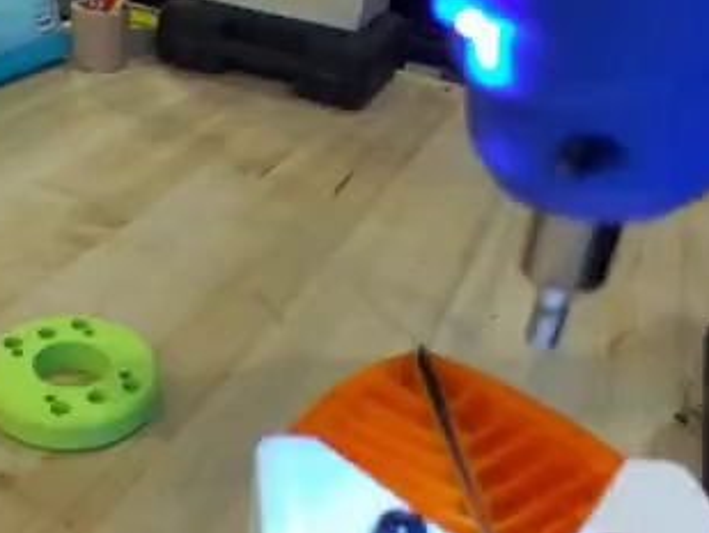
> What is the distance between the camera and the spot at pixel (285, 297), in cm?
about 53.5 centimetres
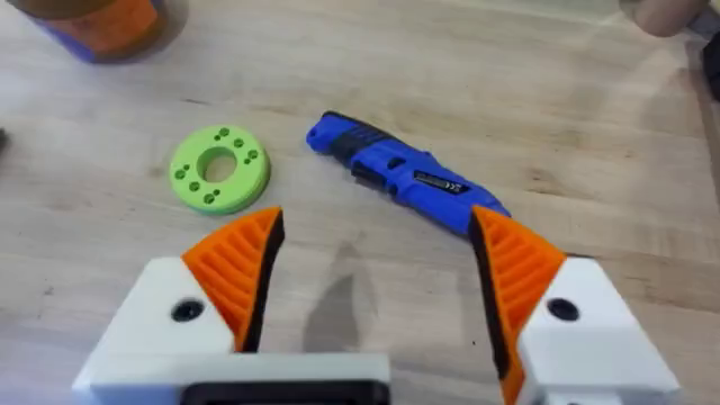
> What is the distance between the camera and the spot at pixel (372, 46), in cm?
about 37.7 centimetres
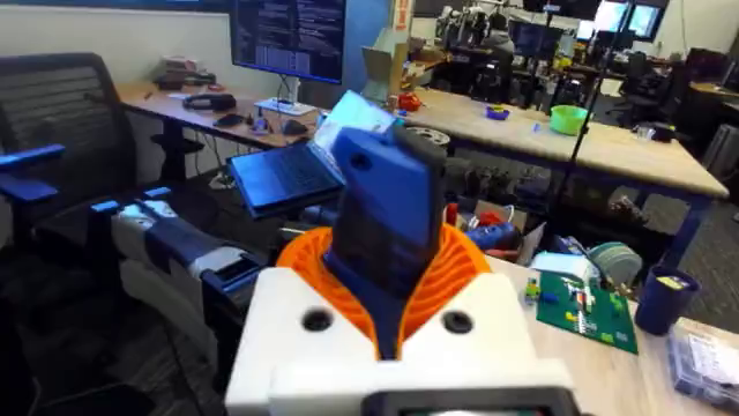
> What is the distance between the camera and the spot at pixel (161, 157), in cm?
about 235.1 centimetres
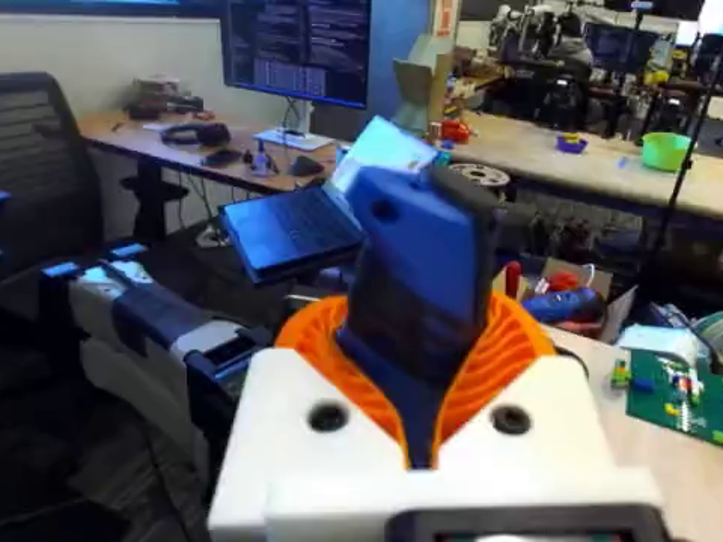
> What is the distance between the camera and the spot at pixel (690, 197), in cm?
about 183.5 centimetres
